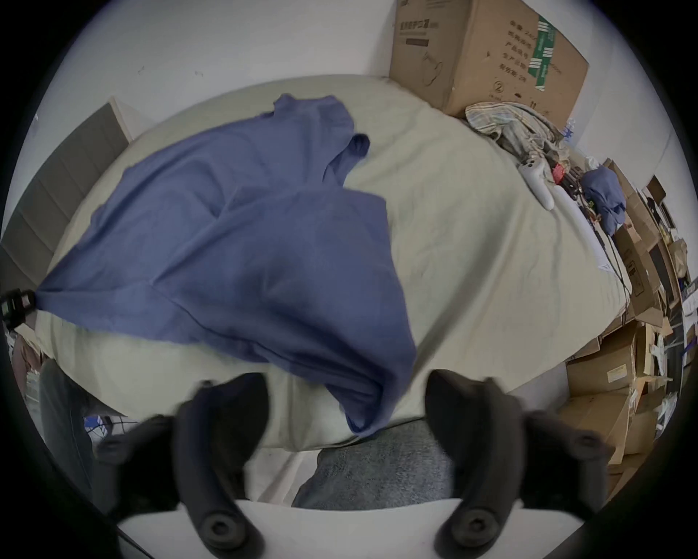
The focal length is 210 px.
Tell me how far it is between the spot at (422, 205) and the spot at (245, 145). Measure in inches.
~11.8 inches.
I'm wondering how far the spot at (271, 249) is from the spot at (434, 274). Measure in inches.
~5.6 inches.
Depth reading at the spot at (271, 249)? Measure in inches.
~6.6 inches.
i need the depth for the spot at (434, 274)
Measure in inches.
~6.8 inches.
